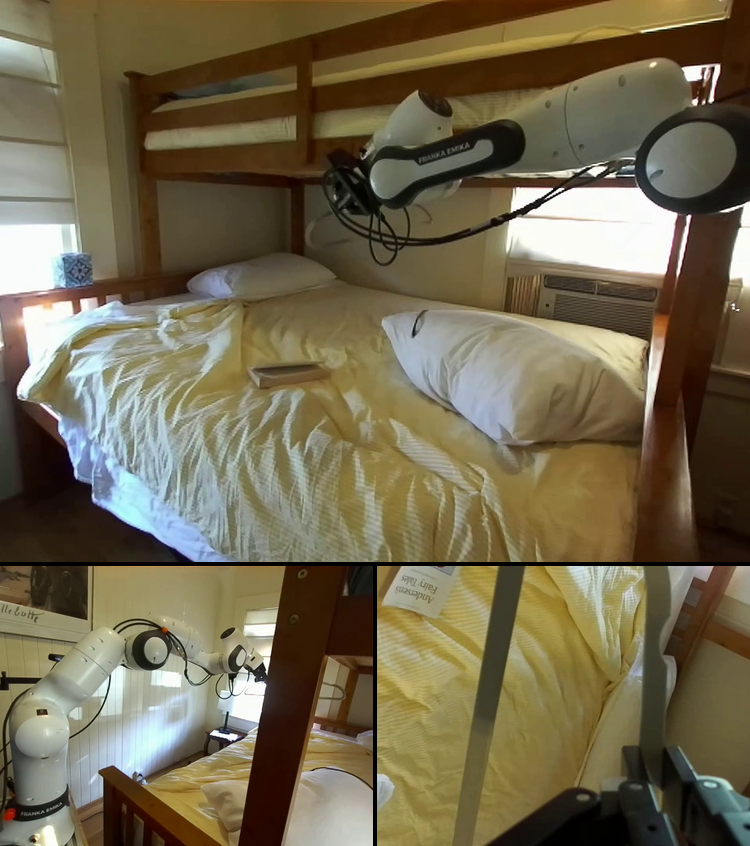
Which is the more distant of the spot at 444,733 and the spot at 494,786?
The spot at 494,786 is deeper.

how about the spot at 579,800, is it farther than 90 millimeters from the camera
yes

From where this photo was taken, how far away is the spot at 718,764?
Roughly 1627 millimeters.

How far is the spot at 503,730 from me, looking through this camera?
About 992 millimeters.

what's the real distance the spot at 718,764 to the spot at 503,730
It comes to 1082 millimeters.

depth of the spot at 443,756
I'd say 870 millimeters.

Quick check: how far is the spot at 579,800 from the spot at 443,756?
I get 809 millimeters.

